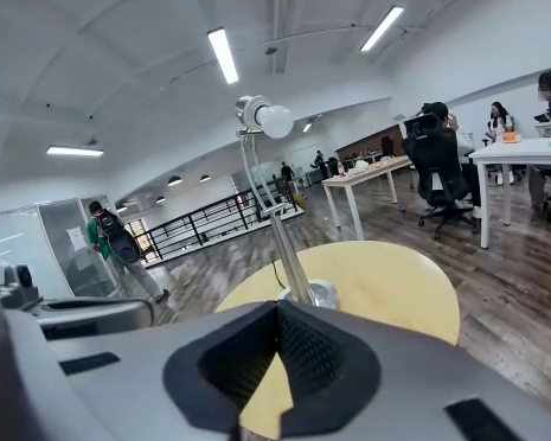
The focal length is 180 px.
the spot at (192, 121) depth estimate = 11.5ft.
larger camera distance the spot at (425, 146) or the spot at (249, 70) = The spot at (249, 70).
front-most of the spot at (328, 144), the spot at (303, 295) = The spot at (303, 295).
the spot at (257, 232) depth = 13.0ft.
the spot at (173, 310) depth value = 6.3ft.
